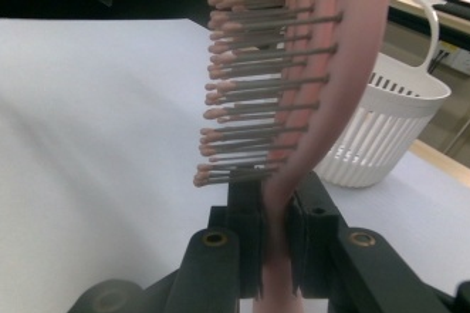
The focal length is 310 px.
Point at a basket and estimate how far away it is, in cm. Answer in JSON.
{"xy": [403, 97], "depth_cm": 22.7}
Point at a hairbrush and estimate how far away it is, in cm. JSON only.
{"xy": [291, 115], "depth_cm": 7.1}
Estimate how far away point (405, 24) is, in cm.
121.8
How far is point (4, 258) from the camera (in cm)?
17.3
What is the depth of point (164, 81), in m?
0.379
